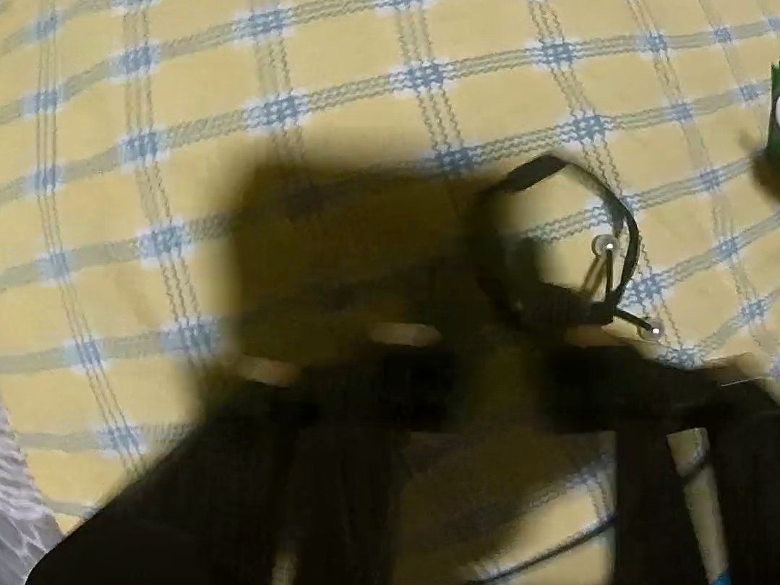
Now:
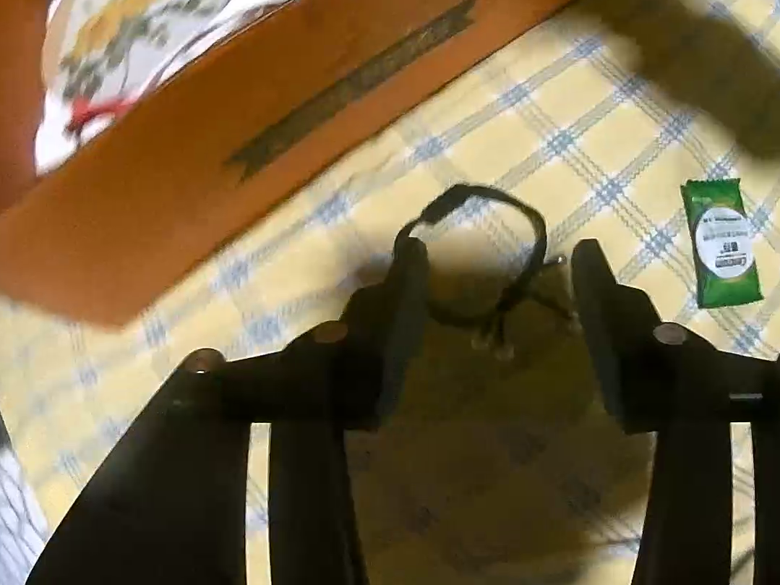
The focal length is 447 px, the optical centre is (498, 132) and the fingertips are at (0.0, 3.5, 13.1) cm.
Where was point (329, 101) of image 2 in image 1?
out of view
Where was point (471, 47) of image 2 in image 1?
out of view
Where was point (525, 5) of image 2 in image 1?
out of view
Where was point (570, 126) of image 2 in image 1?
out of view
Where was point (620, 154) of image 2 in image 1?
[735, 16]
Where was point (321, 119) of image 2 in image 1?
out of view
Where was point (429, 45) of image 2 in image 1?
out of view
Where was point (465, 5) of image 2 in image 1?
out of view
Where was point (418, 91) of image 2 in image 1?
out of view
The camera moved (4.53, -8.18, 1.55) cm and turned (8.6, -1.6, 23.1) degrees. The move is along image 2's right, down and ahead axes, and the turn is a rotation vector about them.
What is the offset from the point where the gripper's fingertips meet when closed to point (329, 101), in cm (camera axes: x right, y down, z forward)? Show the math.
In image 1: out of view, so can't triangulate
Depth by eye ≈ 13.8 cm
Right of the camera ≈ -5.5 cm
Down from the camera ≈ -1.0 cm
From the fingertips = (right, down, depth) - fingertips = (-5.5, -1.0, 13.8) - (0.0, 3.5, 13.1) = (-5.5, -4.5, 0.7) cm
Would the fingertips close on that exact spot? no
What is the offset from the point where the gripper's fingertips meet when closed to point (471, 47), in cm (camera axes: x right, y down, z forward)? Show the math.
In image 1: out of view, so can't triangulate
Depth by eye ≈ 18.6 cm
Right of the camera = (x - centre x) × depth / focal length = (471 - 498) × 18.6 / 447 = -1.1 cm
Down from the camera = (y - centre y) × depth / focal length = (47 - 132) × 18.6 / 447 = -3.5 cm
From the fingertips = (right, down, depth) - fingertips = (-1.1, -3.5, 18.6) - (0.0, 3.5, 13.1) = (-1.1, -7.0, 5.5) cm
Would the fingertips close on that exact spot? no
